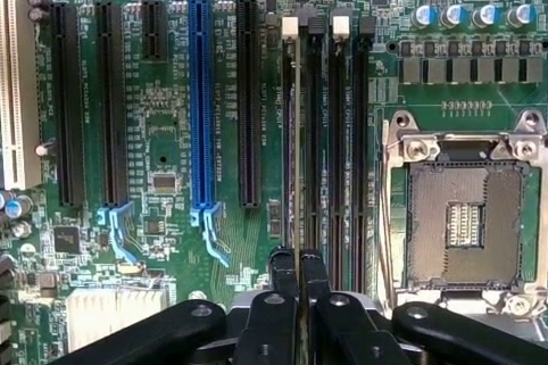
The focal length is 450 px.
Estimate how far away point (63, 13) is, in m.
0.192
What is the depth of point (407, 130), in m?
0.197
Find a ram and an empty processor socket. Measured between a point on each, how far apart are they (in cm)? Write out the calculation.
Ram: pixel (295, 149), depth ~ 19.7 cm
Empty processor socket: pixel (464, 217), depth ~ 19.9 cm
Gap in the image plane ~ 8.2 cm
Depth gap = 19.9 - 19.7 = 0.2 cm
Straight-line distance = sqrt(gap in the image plane**2 + depth gap**2) = sqrt(8.2**2 + 0.2**2) = 8.2 cm
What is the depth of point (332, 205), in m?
0.200
